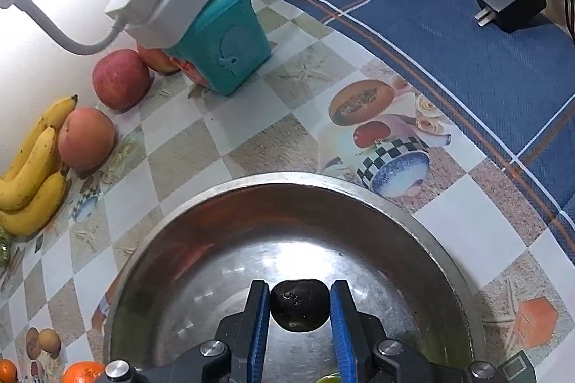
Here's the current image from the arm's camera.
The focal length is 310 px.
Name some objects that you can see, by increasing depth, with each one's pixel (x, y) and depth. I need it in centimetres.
red apple: [86, 137], 26.8 cm
yellow banana: [54, 115], 28.5 cm
red apple: [121, 79], 29.0 cm
red apple: [156, 59], 29.5 cm

